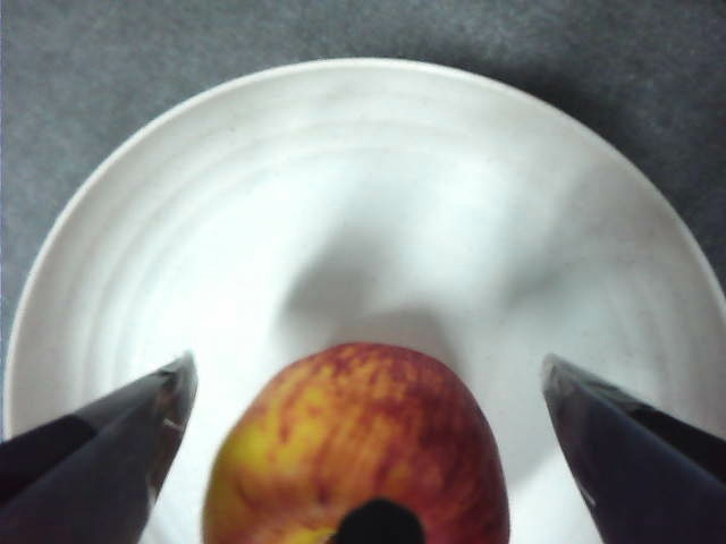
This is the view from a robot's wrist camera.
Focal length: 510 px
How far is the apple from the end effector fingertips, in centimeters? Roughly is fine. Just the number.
4
